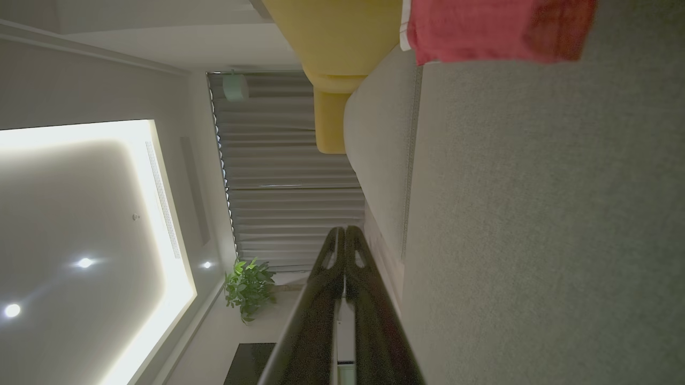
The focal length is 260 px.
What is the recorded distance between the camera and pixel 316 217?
13.241ft

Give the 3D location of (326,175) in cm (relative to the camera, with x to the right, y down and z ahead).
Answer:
(-24.1, -56.4, 381.8)

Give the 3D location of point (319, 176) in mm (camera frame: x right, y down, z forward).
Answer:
(-342, -549, 3822)

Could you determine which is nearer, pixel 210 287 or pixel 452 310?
pixel 452 310

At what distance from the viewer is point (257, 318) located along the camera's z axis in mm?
3379

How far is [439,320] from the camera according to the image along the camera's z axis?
28.3cm

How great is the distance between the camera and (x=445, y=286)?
26.9 cm

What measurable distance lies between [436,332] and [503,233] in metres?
0.161

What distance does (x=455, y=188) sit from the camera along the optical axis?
248 mm

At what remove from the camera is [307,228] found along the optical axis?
4.097 meters

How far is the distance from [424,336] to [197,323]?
3.711 meters

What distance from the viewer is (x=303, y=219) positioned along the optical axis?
13.269 feet

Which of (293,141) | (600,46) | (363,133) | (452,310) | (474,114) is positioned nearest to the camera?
(600,46)

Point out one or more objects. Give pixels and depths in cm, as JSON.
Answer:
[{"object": "garment", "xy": [492, 27], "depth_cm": 10.4}, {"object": "potted plant", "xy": [249, 286], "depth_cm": 339.6}]

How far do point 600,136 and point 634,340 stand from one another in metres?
0.090

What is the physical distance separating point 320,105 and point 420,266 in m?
2.592

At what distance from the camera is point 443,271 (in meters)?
0.274

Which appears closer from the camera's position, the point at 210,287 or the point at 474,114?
the point at 474,114
